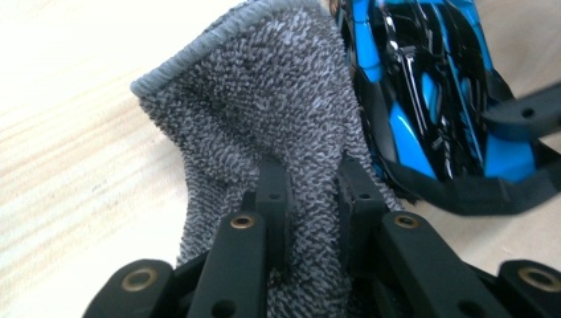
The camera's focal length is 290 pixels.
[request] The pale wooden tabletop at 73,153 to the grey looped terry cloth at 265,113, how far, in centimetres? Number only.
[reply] 9.5
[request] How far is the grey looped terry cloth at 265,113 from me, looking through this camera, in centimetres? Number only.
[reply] 8.6
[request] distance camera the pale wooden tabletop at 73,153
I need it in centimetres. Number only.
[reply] 12.4
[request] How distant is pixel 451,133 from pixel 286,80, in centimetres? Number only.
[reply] 6.7
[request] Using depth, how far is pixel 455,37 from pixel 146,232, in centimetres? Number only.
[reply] 14.6
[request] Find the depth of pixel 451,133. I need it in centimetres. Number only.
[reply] 10.5
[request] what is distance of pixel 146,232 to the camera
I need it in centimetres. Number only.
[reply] 11.4
